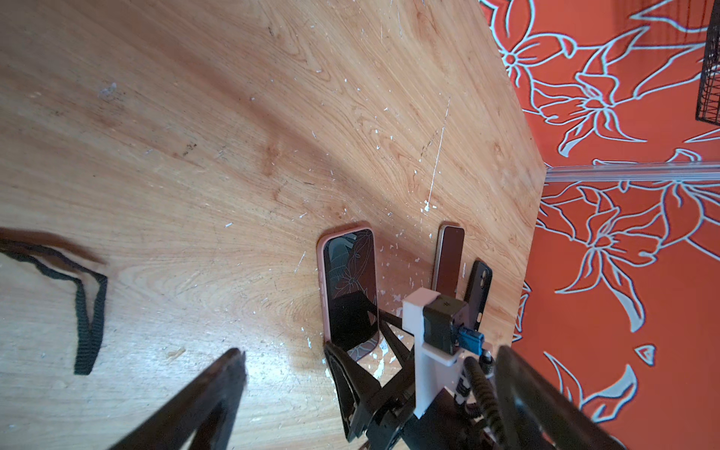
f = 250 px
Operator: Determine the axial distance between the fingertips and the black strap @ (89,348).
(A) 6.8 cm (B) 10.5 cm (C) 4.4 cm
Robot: C
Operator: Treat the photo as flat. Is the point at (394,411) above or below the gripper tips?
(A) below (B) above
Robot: A
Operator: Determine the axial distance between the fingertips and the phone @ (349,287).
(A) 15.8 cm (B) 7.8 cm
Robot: A
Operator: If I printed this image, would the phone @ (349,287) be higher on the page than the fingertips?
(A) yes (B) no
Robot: A
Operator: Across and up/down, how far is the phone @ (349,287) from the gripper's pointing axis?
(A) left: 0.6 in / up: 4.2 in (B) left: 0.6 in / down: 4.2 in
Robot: B
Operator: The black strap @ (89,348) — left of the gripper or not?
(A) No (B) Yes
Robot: B
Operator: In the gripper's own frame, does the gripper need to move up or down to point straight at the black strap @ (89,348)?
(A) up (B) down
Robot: B
